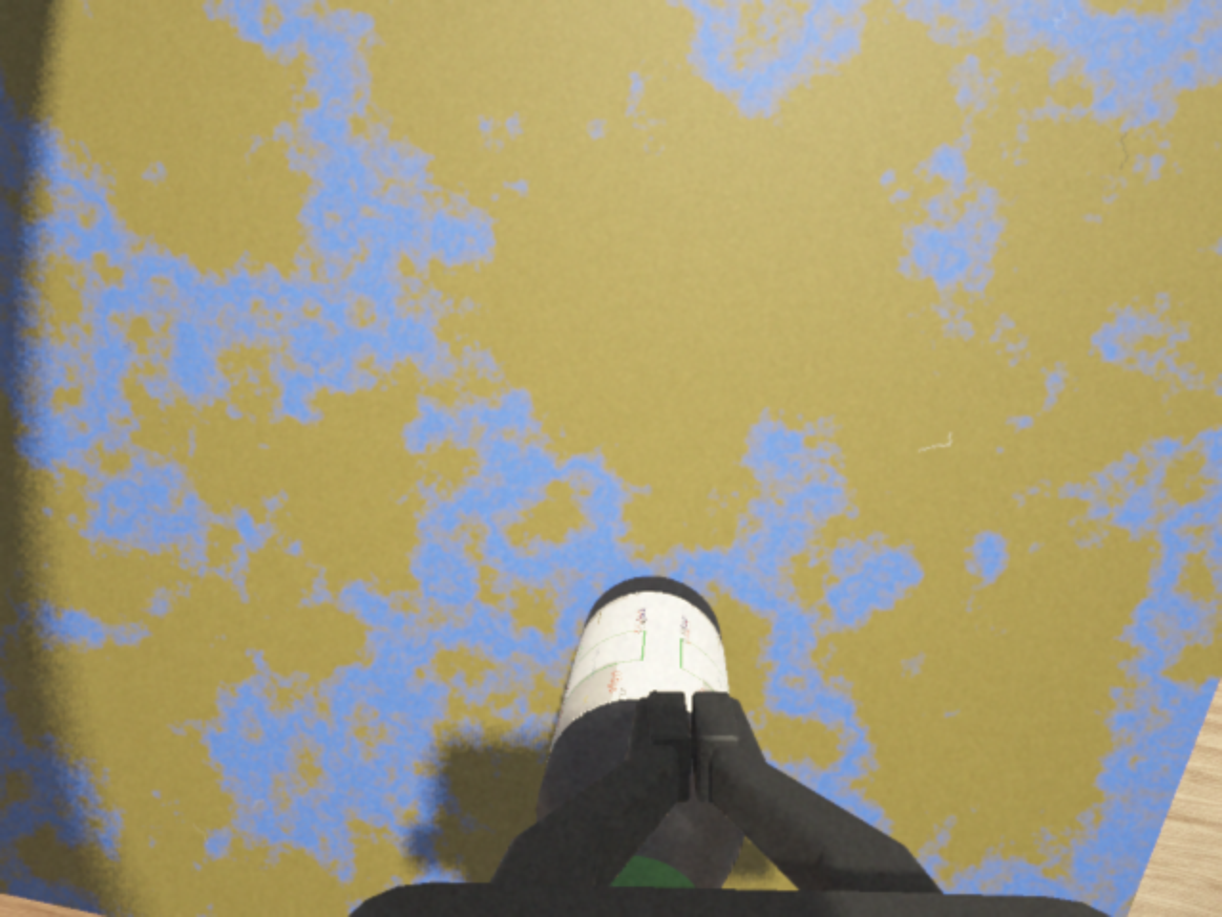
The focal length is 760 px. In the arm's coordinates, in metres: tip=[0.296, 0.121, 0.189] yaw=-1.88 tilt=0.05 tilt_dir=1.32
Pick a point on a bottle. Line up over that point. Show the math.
Bottle: at (594, 726)
Where the gripper would land: (682, 517)
Offset right in the image ≈ -0.020 m
Offset up in the image ≈ -0.024 m
Image right, in the arm's axes = (cos(yaw), sin(yaw)) = (cos(-1.88), sin(-1.88)) = (-0.304, -0.953)
Image up, in the arm's axes = (-sin(yaw), cos(yaw)) = (0.953, -0.304)
Move = offset right × image right + offset up × image up = -0.020 × (-0.304, -0.953) + (-0.024) × (0.953, -0.304) = (-0.017, 0.026) m
Target = tip + move = (0.296, 0.121) + (-0.017, 0.026) = (0.279, 0.147) m
Distance to move = √((-0.017)² + 0.026²) = 0.031 m
Lined up to begin with (within 0.02 m)? 0.031 ≥ 0.02, so no
